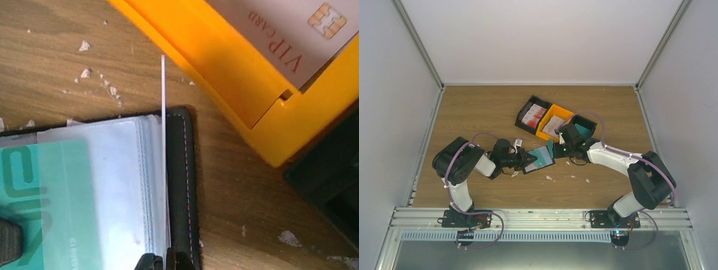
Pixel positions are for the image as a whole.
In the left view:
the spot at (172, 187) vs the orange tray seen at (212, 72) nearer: the orange tray seen at (212, 72)
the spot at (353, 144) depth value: 9cm
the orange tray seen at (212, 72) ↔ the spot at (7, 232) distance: 11cm
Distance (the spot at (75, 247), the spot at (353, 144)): 12cm
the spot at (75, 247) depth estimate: 15cm
